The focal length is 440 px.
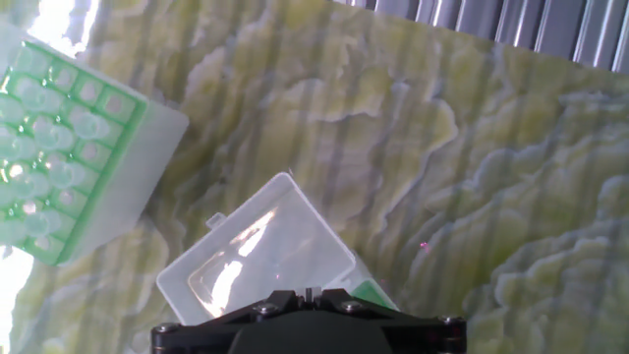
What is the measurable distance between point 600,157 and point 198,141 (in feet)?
1.271

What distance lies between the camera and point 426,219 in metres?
0.429

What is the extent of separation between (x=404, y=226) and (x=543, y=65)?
203 millimetres

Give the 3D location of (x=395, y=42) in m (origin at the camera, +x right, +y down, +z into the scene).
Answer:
(0.074, -0.123, 0.421)

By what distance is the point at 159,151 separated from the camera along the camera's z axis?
0.372m

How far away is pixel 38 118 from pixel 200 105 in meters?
0.157

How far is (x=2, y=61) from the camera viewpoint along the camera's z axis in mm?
281

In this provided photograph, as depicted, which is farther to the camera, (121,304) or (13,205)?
(121,304)

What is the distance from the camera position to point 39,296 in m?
0.423

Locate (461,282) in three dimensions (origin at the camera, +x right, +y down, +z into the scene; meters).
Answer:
(0.140, 0.107, 0.433)

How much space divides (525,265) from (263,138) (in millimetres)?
281

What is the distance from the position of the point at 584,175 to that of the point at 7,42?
486mm

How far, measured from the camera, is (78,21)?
0.412 metres

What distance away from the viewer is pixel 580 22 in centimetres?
42.9

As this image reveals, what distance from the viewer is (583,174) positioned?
0.431 metres

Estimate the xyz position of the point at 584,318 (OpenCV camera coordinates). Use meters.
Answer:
(0.262, 0.143, 0.438)

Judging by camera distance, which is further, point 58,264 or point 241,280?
point 241,280

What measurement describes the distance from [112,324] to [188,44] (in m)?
0.275

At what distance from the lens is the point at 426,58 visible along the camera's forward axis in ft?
1.386

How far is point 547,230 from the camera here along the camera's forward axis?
433mm
